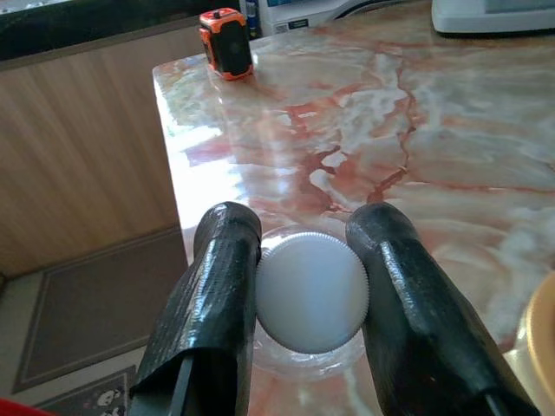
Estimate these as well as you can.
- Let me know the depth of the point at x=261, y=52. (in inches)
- Around 26.0 in
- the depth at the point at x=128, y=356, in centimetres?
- Around 99.5 cm
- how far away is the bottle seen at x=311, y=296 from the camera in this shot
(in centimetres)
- Around 7.9 cm
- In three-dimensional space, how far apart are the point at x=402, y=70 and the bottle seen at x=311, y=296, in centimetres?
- Around 50.8 cm
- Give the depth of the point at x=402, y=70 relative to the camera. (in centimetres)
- Around 50.8 cm
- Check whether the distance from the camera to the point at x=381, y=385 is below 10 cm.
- Yes
